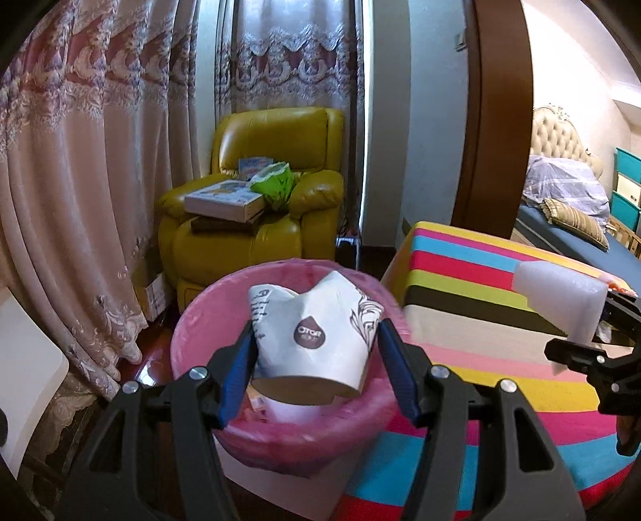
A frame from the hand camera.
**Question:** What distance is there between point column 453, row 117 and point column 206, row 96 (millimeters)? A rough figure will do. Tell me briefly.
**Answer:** The distance is about 1497 mm.

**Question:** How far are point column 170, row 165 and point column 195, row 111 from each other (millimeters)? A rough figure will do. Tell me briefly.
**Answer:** About 356 mm apart.

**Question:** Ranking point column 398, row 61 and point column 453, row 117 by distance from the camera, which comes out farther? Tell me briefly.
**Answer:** My answer is point column 398, row 61.

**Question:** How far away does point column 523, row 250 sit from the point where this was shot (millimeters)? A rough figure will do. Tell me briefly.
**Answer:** It's 437 mm away.

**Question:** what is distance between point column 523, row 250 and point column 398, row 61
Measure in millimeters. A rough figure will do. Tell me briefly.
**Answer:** It's about 1356 mm.

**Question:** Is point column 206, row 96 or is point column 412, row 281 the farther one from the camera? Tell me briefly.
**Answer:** It would be point column 206, row 96.

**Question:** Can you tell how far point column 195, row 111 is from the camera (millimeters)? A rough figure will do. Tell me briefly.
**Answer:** Approximately 1114 mm.

